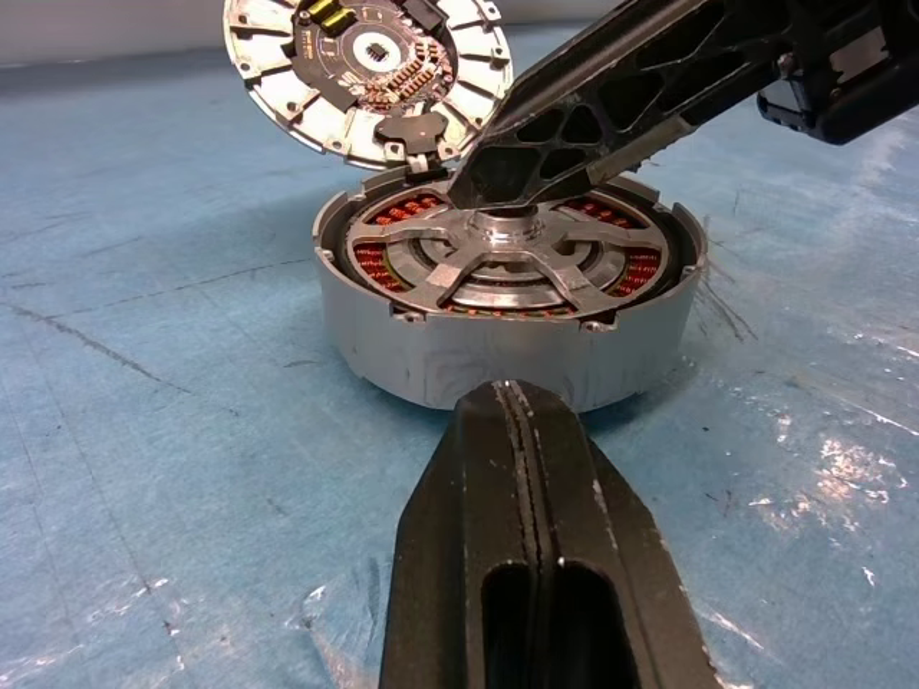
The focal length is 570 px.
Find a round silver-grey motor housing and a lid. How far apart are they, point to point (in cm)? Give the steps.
Round silver-grey motor housing: at (566, 297), depth ~ 12.1 cm
Lid: at (378, 82), depth ~ 18.8 cm
Offset across the image ~ 9.3 cm
Depth offset = 18.8 - 12.1 = 6.7 cm
Total distance = sqrt(offset across the image**2 + depth offset**2) = sqrt(9.3**2 + 6.7**2) = 11.5 cm
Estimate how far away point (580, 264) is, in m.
0.132
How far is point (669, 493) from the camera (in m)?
0.116
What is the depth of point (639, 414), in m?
0.135
